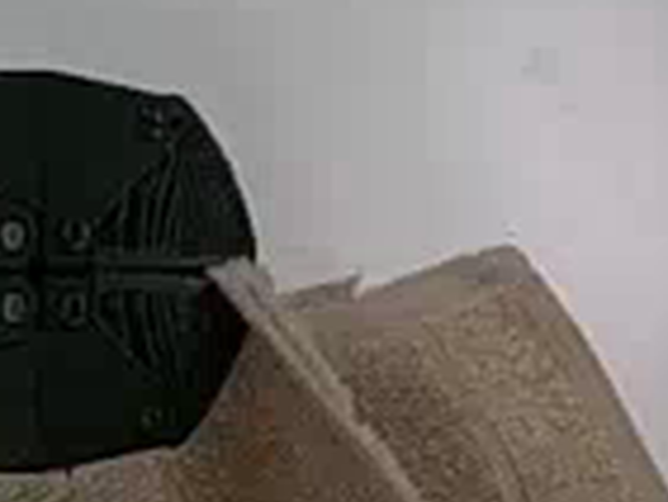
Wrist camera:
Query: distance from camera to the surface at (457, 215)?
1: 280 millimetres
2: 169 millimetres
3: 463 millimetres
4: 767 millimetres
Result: 1
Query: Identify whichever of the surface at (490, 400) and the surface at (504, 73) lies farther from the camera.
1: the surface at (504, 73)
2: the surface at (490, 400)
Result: 1
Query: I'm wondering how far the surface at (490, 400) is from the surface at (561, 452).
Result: 21 millimetres
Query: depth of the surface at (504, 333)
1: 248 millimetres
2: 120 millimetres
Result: 1
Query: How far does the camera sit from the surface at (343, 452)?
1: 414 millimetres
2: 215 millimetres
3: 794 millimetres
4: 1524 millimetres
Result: 2
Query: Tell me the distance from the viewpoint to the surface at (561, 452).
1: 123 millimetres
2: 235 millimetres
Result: 2
